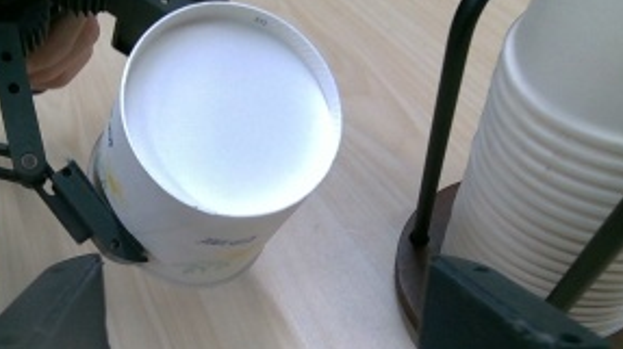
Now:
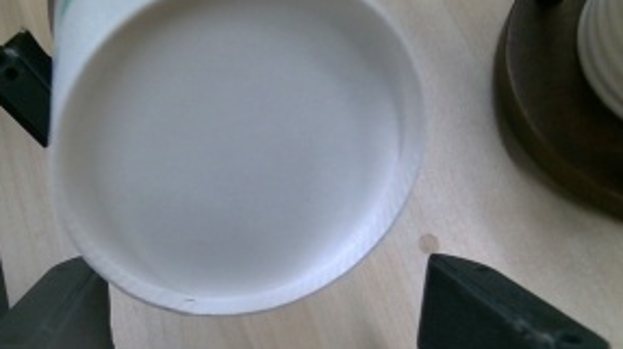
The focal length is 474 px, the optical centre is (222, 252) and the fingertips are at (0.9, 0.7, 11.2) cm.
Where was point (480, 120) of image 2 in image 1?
[393, 323]
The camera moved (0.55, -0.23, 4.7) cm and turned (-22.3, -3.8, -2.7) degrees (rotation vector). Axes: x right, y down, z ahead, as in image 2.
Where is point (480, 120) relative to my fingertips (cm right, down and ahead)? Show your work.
Match in image 1: (393, 323)
Lens distortion: small
Corrected for the turn = (393, 323) rotated by (22.3, 3.8, 2.7) degrees = (433, 144)
Disparity in x = 433 − 480 = -47 px
Pixels from centre = 433 − 222 = 211 px
Depth = (focal length × move right − pixels from centre × move ahead) / disparity = (474 × 0.55 − 211 × 4.7) / (-47) = (260.7 − 991.7) / (-47) = -731 / (-47) = 15.6 cm
Right of the camera = (x − centre x) × depth / focal length = (480 − 222) × 15.6 / 474 = 8.5 cm
Down from the camera = (y − centre y) × depth / focal length = (120 − 252) × 15.6 / 474 = -4.3 cm
Offset = (right, down, depth) − fingertips = (8.5, -4.3, 15.6) − (0.9, 0.7, 11.2) = (7.6, -5.0, 4.4) cm
If I closed now, would that point be between the fingertips? no
